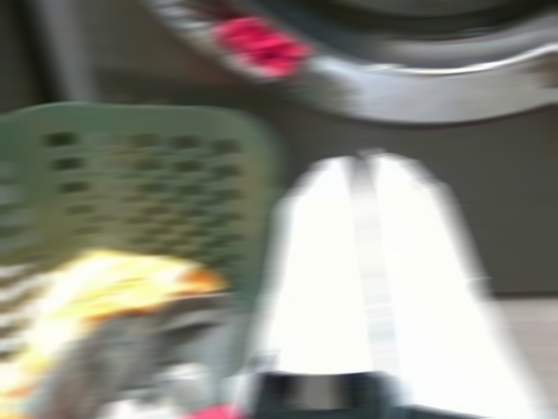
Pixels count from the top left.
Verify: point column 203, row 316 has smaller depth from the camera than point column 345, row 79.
no
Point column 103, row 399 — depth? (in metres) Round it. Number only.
0.69
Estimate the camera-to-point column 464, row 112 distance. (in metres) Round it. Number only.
0.63
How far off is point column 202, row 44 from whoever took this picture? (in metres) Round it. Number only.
0.62
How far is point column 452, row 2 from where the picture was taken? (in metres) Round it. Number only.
0.57
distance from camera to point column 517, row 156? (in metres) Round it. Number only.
0.70
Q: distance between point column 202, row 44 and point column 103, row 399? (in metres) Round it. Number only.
0.34
